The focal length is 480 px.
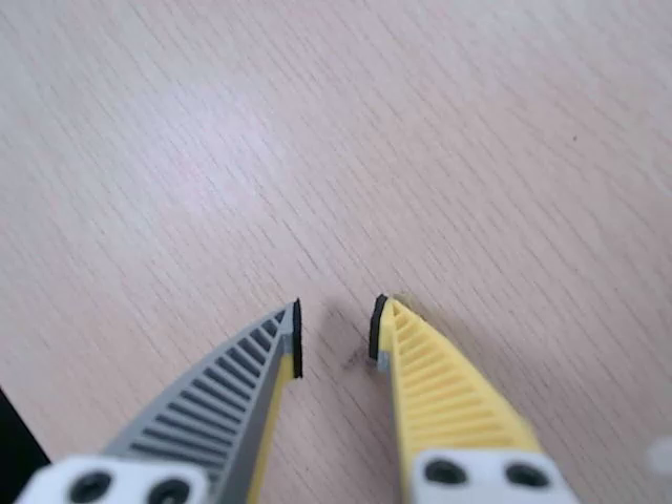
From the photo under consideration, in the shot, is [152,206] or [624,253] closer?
[624,253]

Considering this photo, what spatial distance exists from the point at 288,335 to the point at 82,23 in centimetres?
10.8

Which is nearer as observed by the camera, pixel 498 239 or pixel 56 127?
pixel 498 239

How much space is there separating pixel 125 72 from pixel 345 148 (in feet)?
0.220

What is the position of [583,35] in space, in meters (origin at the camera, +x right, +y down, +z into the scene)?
(0.062, -0.050, 0.114)

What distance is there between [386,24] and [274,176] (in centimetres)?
4.8

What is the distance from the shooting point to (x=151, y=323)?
0.141 m

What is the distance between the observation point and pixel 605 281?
0.117 metres

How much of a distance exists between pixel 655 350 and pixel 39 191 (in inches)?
6.82

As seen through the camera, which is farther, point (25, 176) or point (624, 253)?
point (25, 176)

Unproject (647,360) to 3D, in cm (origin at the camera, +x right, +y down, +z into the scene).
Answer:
(7.9, 2.8, 11.6)

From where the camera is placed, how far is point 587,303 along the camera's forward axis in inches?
4.65

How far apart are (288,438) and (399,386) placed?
0.177 feet

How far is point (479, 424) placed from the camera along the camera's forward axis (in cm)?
8.5

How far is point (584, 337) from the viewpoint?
0.119 m

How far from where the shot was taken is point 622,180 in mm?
115

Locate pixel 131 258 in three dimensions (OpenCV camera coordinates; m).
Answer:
(-0.056, 0.004, 0.140)

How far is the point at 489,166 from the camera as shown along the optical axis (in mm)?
120

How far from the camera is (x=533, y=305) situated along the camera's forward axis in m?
0.121

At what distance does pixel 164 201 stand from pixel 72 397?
0.068 metres

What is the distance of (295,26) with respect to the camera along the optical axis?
126 millimetres
